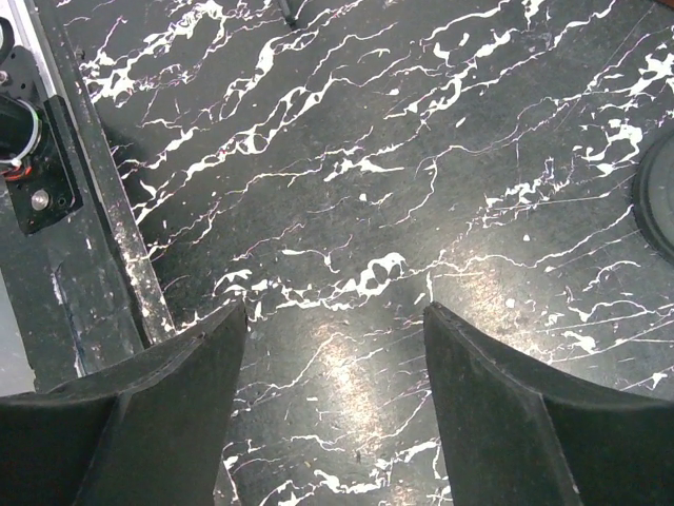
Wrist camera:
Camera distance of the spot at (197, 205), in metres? 0.367 metres.
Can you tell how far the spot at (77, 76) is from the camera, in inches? 16.4 inches.
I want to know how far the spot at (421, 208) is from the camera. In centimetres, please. 32.1 centimetres.
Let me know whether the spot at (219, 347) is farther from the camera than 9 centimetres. Yes.
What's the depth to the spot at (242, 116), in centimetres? 36.7 centimetres.
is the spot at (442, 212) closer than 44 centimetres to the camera Yes.
